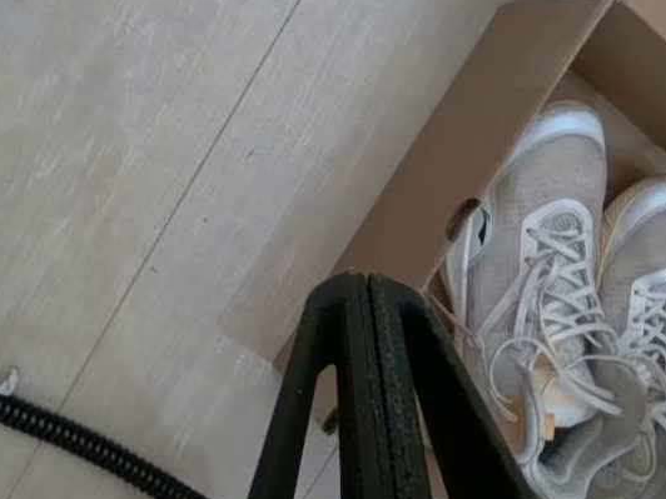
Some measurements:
Along the viewing direction, how far away is the surface at <76, 168>? ~21.0 inches
Along the viewing direction, how far away is the surface at <490, 241>? ~22.8 inches
Along the viewing direction, how far away is the surface at <55, 313>? ~21.5 inches
